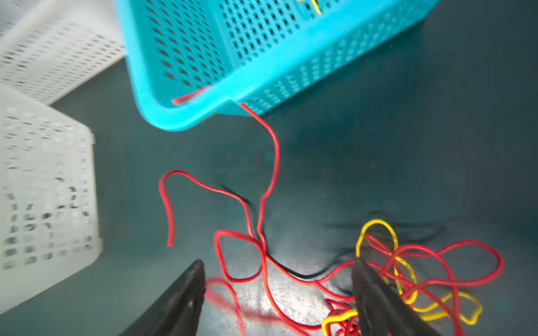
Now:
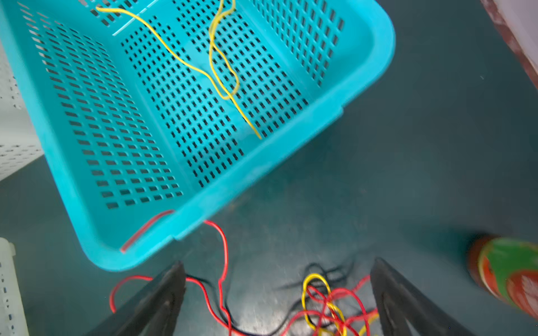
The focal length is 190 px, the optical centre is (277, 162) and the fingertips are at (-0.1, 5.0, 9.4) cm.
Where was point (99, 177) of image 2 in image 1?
[161, 45]
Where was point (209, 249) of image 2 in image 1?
[255, 169]
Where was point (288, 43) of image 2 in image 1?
out of view
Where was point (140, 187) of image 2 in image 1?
[194, 65]
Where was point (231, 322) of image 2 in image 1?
[266, 248]
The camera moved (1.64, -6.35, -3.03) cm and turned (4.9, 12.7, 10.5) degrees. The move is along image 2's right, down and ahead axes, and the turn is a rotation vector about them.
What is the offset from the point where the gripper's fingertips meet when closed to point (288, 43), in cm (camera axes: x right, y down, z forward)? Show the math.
Same point in image 1: out of view, so can't triangulate
Depth ≈ 23.4 cm
Right of the camera ≈ 1.3 cm
Down from the camera ≈ -13.8 cm
From the fingertips = (right, down, depth) - fingertips = (1.3, -13.8, 23.4) - (-0.1, 5.0, 9.4) = (1.4, -18.8, 14.0) cm
Is that point where the fingertips would close? no
